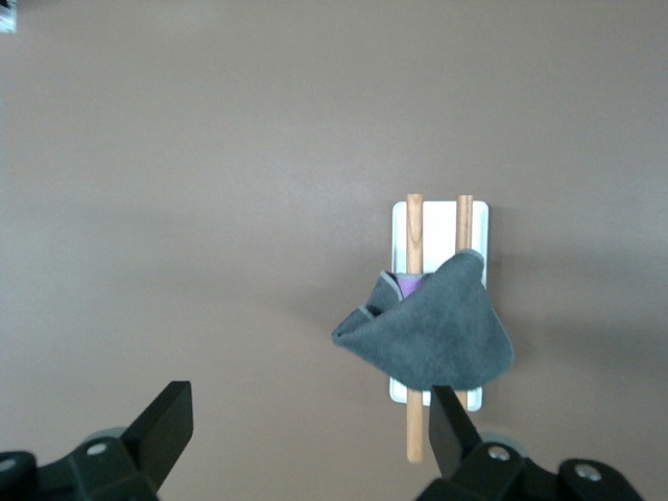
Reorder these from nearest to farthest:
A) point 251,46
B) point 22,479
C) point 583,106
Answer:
point 22,479 → point 583,106 → point 251,46

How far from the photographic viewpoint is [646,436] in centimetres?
42.6

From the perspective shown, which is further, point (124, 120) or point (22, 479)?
point (124, 120)

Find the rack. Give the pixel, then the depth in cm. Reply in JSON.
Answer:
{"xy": [480, 224], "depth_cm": 45.0}

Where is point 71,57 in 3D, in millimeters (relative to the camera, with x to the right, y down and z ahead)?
(-390, -289, 588)

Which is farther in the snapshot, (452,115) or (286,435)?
(286,435)

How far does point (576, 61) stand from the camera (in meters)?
0.42

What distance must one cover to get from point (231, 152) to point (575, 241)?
1.394 feet

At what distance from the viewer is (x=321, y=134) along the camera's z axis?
0.50 m

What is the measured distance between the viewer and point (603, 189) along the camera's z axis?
1.380 ft

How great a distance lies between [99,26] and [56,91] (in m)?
0.12

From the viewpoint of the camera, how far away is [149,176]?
56.7cm

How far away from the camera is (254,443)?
55.3 cm

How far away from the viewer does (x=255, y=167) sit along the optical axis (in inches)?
20.60

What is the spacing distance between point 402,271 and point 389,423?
191 mm

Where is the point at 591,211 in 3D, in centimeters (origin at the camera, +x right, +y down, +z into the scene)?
(26.9, -4.6, 42.5)

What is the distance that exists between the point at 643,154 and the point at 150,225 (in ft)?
1.98

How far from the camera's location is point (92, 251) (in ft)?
1.98

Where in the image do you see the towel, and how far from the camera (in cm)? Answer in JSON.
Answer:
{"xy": [432, 334], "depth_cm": 34.6}
